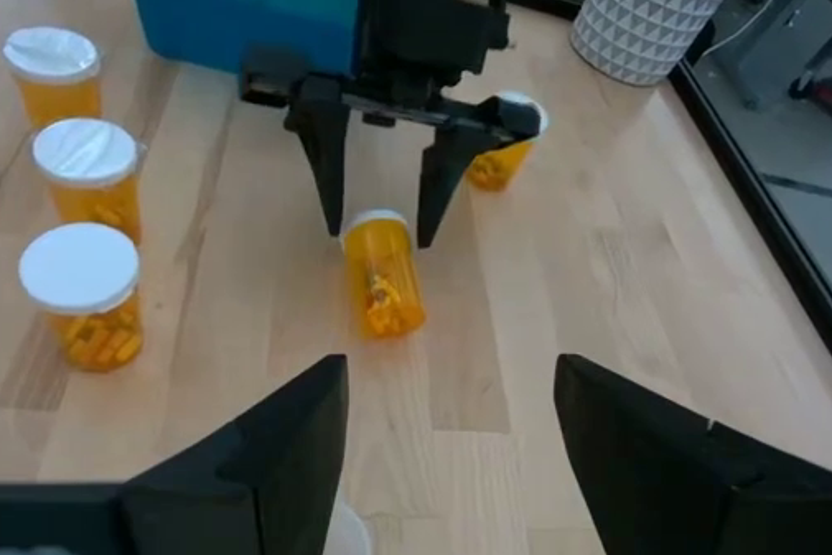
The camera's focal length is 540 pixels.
> Which side of the white cap at [79, 262] would you tap to send it toward the middle of the picture, left or right?
left
> If the image is split into two equal columns numbered 0 and 1 from the right, which holds the white cap at [79, 262], column 1 or column 0?
column 1
